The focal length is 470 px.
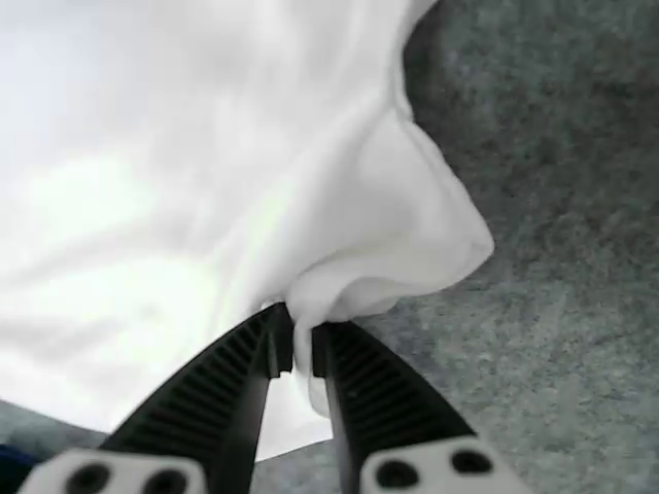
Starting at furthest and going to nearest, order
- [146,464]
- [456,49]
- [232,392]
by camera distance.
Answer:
[456,49]
[232,392]
[146,464]

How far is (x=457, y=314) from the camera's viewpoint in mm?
143

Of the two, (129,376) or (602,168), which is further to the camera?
(129,376)

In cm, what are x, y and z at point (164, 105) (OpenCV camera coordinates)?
(-4.3, -3.8, 13.0)

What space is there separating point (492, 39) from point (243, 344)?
9.6 cm

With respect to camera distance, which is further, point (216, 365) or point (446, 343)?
point (446, 343)

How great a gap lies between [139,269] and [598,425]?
6.02 inches

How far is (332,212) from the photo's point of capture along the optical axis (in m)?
0.13

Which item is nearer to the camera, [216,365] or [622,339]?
[216,365]

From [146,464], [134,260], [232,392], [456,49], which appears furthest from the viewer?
[134,260]

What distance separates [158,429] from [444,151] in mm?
95

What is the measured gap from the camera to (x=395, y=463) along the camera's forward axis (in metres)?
0.07

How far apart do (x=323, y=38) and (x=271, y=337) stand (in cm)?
7.4

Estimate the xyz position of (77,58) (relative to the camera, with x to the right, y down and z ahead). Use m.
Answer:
(-0.066, -0.050, 0.129)

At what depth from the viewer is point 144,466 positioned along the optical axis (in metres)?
0.07

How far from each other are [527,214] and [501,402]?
6.3 cm

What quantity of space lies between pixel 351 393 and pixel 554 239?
7.6 centimetres

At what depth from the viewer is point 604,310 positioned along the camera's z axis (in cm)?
13.6

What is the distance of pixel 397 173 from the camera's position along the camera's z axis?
4.86 inches

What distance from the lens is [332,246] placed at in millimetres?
131

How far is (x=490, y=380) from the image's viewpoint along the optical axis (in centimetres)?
14.9

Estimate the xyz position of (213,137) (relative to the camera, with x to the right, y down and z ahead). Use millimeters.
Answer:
(-29, -29, 130)

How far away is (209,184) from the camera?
0.14 meters
